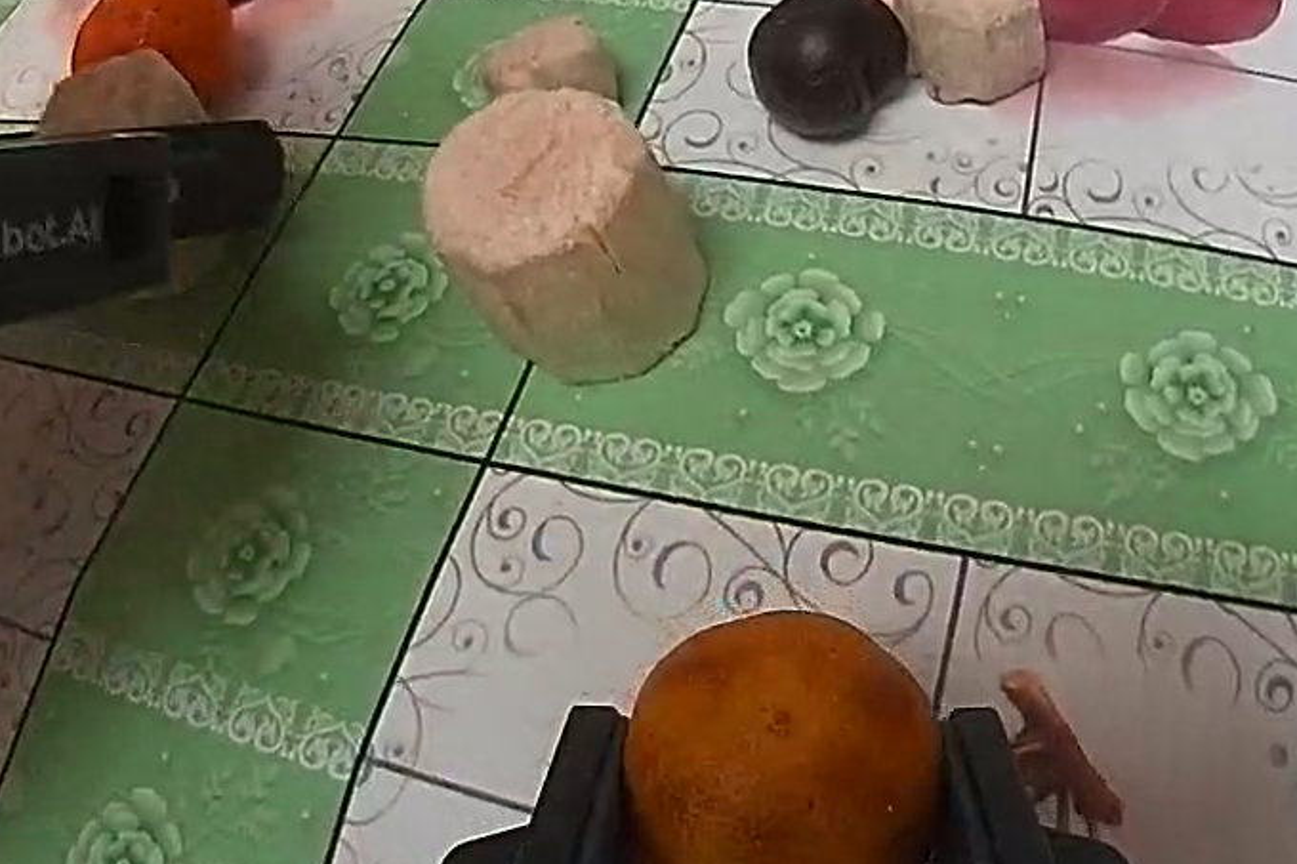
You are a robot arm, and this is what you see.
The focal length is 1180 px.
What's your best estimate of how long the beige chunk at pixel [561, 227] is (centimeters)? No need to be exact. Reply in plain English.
Maybe 4 centimeters.

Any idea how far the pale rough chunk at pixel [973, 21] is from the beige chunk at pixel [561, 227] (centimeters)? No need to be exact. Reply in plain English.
About 8 centimeters apart.

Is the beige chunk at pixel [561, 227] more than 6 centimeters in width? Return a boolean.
false

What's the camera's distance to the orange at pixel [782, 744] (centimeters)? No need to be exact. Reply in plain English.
The depth is 10 centimeters.

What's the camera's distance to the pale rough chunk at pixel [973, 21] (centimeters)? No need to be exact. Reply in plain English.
18 centimeters.

